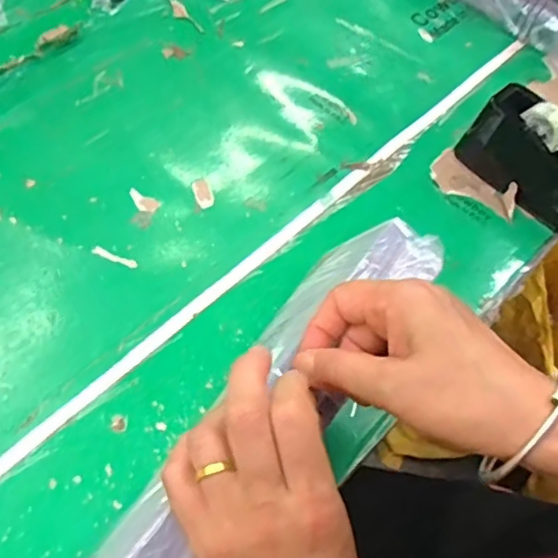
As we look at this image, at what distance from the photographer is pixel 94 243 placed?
462 millimetres

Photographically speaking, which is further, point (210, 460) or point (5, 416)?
point (5, 416)

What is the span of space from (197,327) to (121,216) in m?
0.111

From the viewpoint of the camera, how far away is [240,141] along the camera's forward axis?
1.742ft

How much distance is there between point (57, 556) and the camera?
1.153 feet

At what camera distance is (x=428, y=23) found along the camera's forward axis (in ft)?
2.095

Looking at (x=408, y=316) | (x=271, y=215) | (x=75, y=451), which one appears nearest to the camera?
(x=408, y=316)

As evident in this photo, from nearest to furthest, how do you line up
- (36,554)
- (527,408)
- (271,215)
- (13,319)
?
(527,408) → (36,554) → (13,319) → (271,215)

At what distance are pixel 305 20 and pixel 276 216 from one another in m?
0.240

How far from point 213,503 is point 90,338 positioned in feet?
0.604

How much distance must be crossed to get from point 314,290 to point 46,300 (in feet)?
0.615

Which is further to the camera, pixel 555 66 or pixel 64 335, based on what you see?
pixel 555 66

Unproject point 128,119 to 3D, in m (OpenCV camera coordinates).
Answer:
(-0.128, -0.134, 0.533)

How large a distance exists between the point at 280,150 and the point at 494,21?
0.283 metres

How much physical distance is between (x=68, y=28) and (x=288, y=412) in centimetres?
45.0

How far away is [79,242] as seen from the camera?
462 mm

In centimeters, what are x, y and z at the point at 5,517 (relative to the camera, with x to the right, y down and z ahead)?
(-16.2, 14.2, 35.8)

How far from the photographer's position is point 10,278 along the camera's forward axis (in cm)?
44.0

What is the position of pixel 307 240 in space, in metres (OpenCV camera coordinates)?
(0.022, -0.029, 0.490)

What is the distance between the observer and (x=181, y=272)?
0.460 m

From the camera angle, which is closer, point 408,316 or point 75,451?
point 408,316

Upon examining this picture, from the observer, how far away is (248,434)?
0.271 m

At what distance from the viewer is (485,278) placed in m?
0.497
